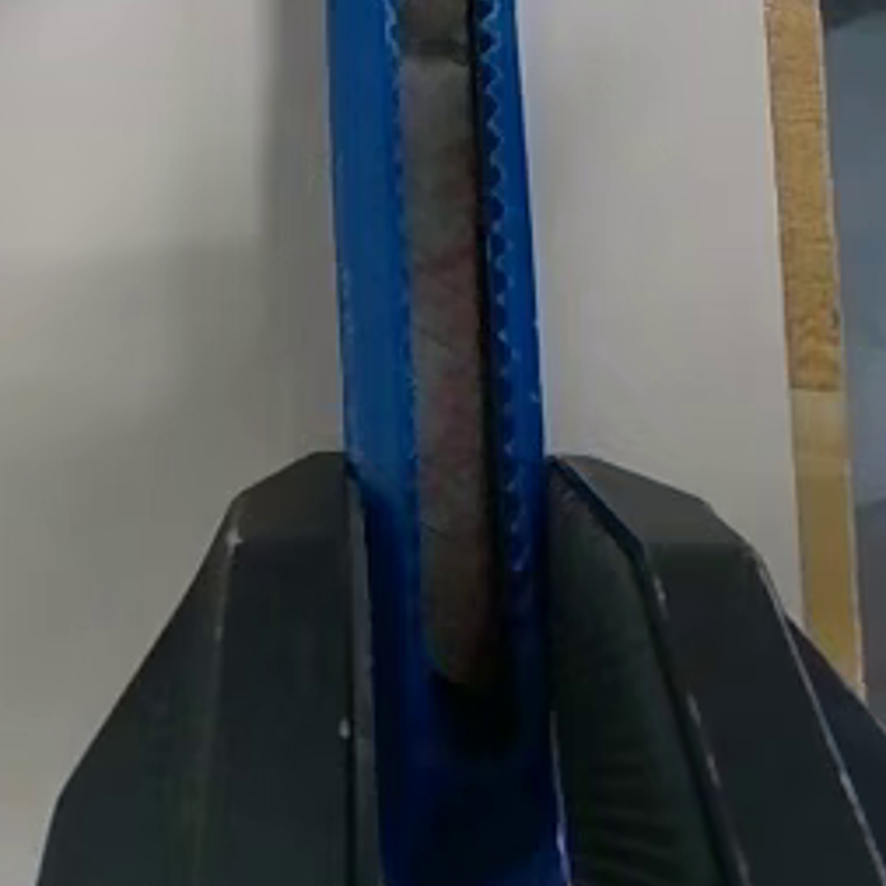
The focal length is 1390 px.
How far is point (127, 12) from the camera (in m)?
0.12
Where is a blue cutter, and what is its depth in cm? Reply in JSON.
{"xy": [432, 229], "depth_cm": 10.1}
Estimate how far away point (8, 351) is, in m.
0.11
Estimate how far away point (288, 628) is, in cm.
7.2
